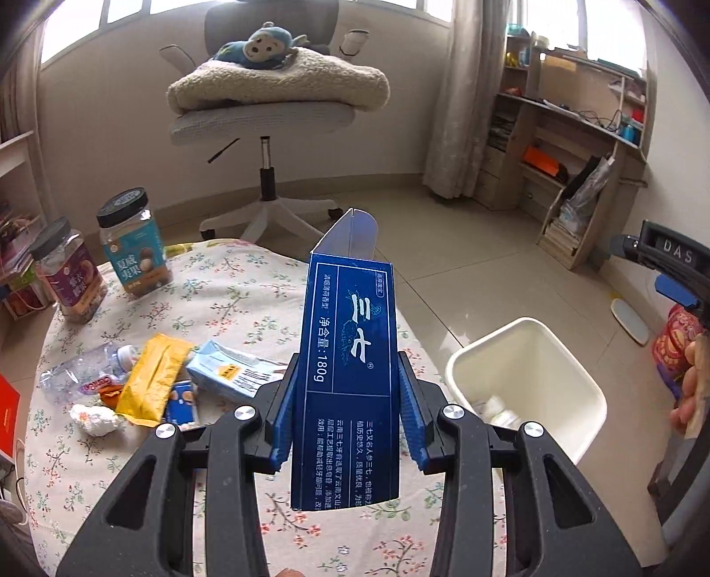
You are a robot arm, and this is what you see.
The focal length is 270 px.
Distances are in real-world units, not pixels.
Prompt: I'd like to know the distance between pixel x=337, y=138 and pixel x=171, y=329.
Response: ~47.8 inches

Prompt: Estimate, in the real 3D scene, the distance from pixel x=380, y=171 to pixel x=301, y=437.
Response: Looks like 59.8 inches.

Prompt: Judge whether pixel x=370, y=209 lies more than 110 inches away from the camera.
Response: no

Prompt: Determine whether pixel x=301, y=437 is positioned farther from the camera than pixel x=380, y=171.
Response: no

Prompt: What distance is pixel x=337, y=138 from the camera at?
Response: 47.1 inches, roughly.

Prompt: Estimate, in the real 3D scene, the distance from pixel x=339, y=114 to pixel x=550, y=165.
Response: About 50.4 inches.

Prompt: What's the z-distance of pixel x=550, y=165 from the camera?
Response: Roughly 42.5 inches from the viewpoint.

Prompt: Looking at this photo, what's the depth of pixel x=339, y=114?
Response: Roughly 21.7 inches from the viewpoint.

